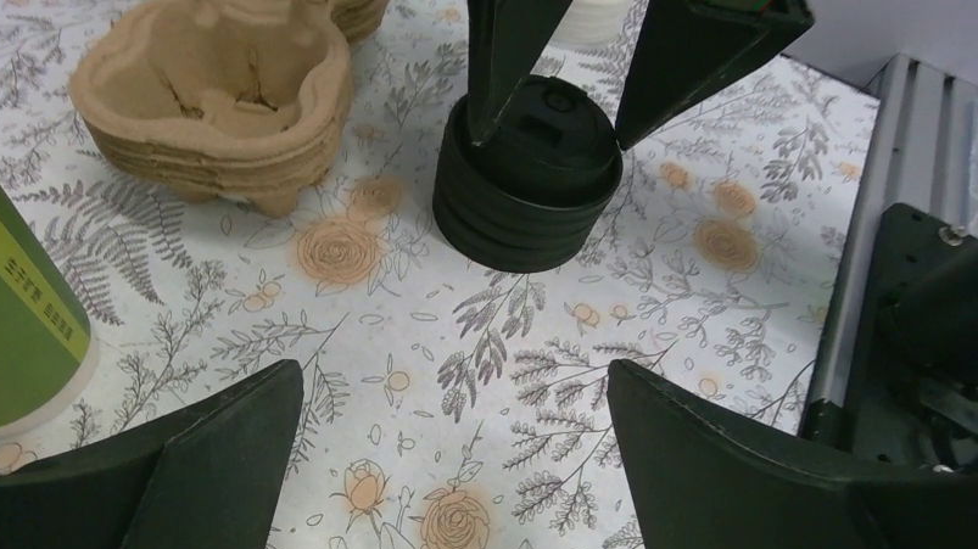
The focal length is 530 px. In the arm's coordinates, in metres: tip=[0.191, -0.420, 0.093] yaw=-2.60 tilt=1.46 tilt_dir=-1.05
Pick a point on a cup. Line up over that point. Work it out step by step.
Cup: at (22, 353)
Spot straight below the gripper: (428, 451)
Error right in the image ≈ -0.139 m
Error up in the image ≈ 0.013 m
Image right, in the arm's axes = (cos(yaw), sin(yaw)) = (cos(-2.60), sin(-2.60)) = (-0.857, -0.516)
Image up, in the arm's axes = (-sin(yaw), cos(yaw)) = (0.516, -0.857)
Move = error right × image right + error up × image up = -0.139 × (-0.857, -0.516) + 0.013 × (0.516, -0.857) = (0.126, 0.061) m
New position = tip + move = (0.191, -0.420) + (0.126, 0.061) = (0.317, -0.359) m
Length of the move = √(0.126² + 0.061²) = 0.140 m
Lined up before the move (within 0.02 m)? 0.140 ≥ 0.02, so no
